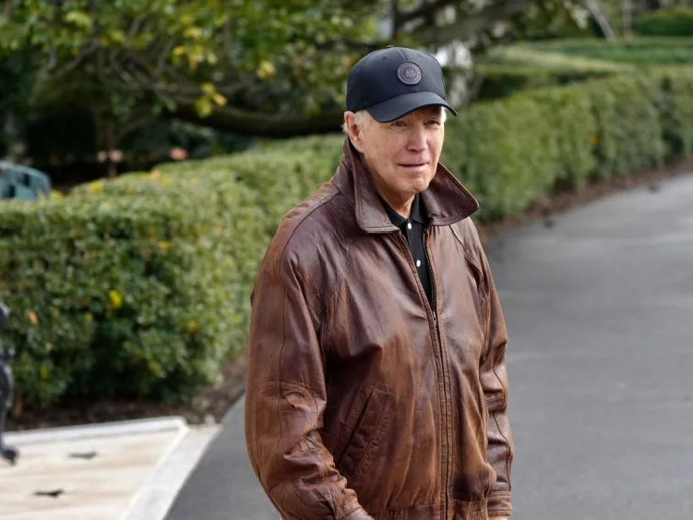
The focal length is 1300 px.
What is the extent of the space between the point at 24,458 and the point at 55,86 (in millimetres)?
7599

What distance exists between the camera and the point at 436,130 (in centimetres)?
307

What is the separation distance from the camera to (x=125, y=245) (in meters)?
7.77

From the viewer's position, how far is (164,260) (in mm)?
7838

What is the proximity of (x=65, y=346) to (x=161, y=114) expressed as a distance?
267 inches

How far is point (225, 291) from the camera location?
333 inches

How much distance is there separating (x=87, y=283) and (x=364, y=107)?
4974mm

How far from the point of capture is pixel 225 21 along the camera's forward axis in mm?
10528

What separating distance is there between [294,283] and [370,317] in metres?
0.19

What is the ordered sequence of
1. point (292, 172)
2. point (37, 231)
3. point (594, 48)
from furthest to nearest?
1. point (594, 48)
2. point (292, 172)
3. point (37, 231)

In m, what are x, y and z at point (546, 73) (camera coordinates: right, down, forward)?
(3.72, -3.46, 24.17)

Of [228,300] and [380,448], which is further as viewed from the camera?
[228,300]

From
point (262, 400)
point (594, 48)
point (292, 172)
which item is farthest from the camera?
point (594, 48)

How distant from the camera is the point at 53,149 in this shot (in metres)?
17.2

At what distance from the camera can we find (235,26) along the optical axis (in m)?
11.0

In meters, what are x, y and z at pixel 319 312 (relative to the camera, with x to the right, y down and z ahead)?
(-0.06, 0.12, 3.00)

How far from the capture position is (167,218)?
25.6 ft

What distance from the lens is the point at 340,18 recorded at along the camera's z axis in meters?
11.6

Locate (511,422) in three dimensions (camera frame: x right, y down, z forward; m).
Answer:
(0.98, 0.96, 7.71)

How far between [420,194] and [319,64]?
9.30 m

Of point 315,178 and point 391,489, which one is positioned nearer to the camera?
point 391,489

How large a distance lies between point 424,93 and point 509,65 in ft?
79.0

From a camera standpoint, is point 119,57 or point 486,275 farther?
point 119,57
